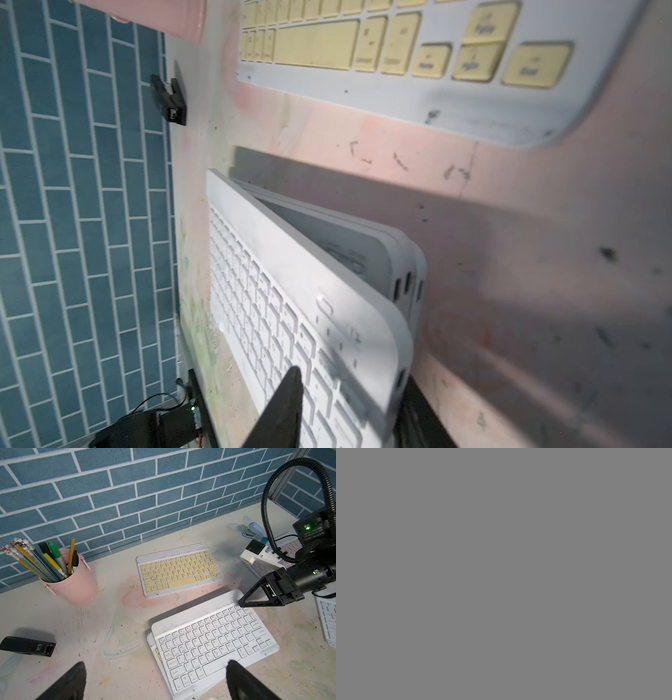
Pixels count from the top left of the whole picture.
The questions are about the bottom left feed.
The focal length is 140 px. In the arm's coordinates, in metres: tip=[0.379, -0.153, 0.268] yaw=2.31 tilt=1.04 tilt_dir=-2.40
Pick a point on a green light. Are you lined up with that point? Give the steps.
Green light: at (306, 528)
Spot straight below the gripper: (156, 674)
Offset right in the image ≈ 0.259 m
Offset up in the image ≈ 0.193 m
Image right, in the arm's axes = (cos(yaw), sin(yaw)) = (cos(2.31), sin(2.31)) = (-0.674, 0.739)
Image up, in the arm's axes = (-sin(yaw), cos(yaw)) = (-0.739, -0.674)
Move = offset right × image right + offset up × image up = 0.259 × (-0.674, 0.739) + 0.193 × (-0.739, -0.674) = (-0.317, 0.061) m
New position = tip + move = (0.379, -0.153) + (-0.317, 0.061) = (0.062, -0.092) m
Length of the move = √((-0.317)² + 0.061²) = 0.323 m
Lined up (within 0.02 m)? 0.323 ≥ 0.02, so no
